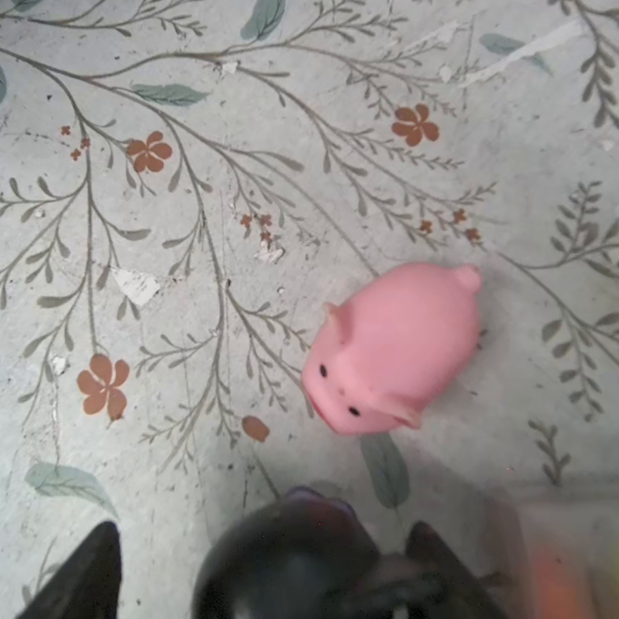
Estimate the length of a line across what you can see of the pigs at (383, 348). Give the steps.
Real size ≈ 3.9 cm
Opposite edges: (310, 346), (476, 351)
Size in pixels = √((476 − 310)² + (351 − 346)²) = 166 px
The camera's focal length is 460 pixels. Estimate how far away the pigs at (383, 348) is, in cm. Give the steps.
Depth = focal length × real size ÷ size in pixels = 460 × 3.9 ÷ 166 = 10.8 cm
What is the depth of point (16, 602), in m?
0.130
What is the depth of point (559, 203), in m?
0.133
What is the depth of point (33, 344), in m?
0.148
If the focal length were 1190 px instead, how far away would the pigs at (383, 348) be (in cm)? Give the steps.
Depth = focal length × real size ÷ size in pixels = 1190 × 3.9 ÷ 166 = 28.0 cm
